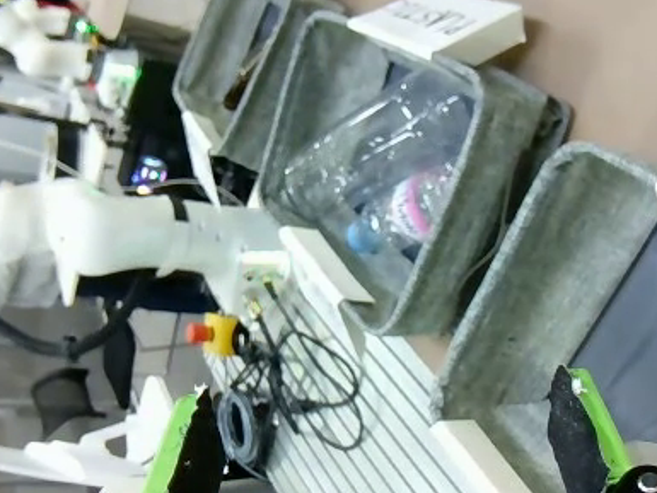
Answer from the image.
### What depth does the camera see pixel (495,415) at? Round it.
Pixel (495,415) sits about 45cm away.

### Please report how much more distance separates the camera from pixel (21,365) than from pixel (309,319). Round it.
Approximately 274cm.

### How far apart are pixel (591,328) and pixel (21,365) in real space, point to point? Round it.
My estimate is 401cm.

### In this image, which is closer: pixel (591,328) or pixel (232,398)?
Pixel (591,328) is closest.

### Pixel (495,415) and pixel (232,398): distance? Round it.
That's roughly 73cm.

